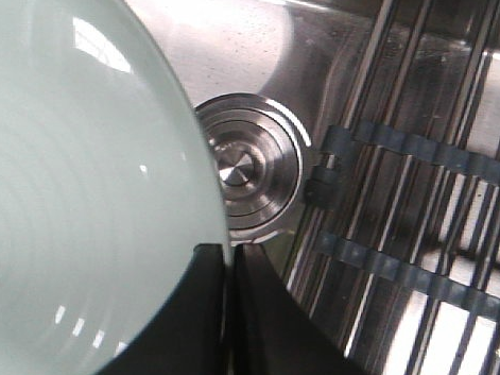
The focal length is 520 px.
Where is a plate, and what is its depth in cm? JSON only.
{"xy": [20, 180], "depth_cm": 14.6}
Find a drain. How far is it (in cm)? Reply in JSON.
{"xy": [252, 169], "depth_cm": 47.2}
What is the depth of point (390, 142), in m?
0.314
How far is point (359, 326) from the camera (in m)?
0.330
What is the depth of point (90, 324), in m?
0.145
